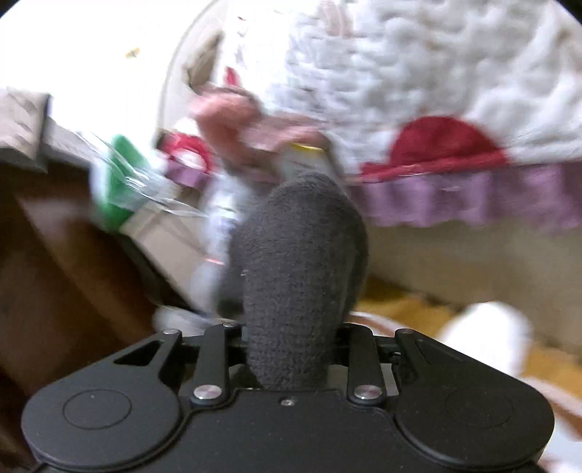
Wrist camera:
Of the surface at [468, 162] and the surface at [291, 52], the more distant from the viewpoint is the surface at [291, 52].
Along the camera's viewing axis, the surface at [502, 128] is 11.9 centimetres out.
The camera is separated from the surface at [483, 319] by 18.9 centimetres.
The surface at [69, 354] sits 34.1 centimetres from the camera.
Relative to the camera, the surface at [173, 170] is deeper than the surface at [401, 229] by 23.2 centimetres.
